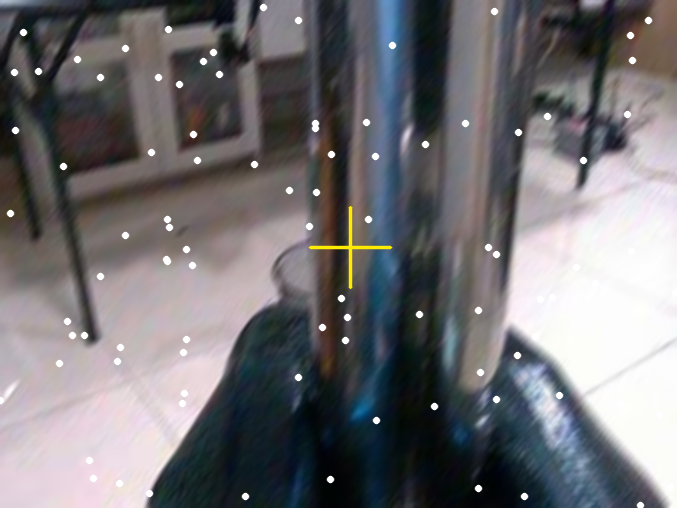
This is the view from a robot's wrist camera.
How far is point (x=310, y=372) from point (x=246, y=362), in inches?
Around 0.4 inches

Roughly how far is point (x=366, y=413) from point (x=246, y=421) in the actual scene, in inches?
Around 0.5 inches

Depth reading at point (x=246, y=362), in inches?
Around 2.9 inches

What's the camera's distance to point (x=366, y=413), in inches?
Around 2.5 inches

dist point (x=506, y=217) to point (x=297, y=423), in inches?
Around 1.1 inches

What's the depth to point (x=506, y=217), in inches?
Around 2.4 inches

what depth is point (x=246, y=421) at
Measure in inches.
Around 2.6 inches

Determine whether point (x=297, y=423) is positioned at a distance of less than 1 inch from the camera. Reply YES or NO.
NO

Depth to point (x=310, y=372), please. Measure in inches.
Around 2.7 inches

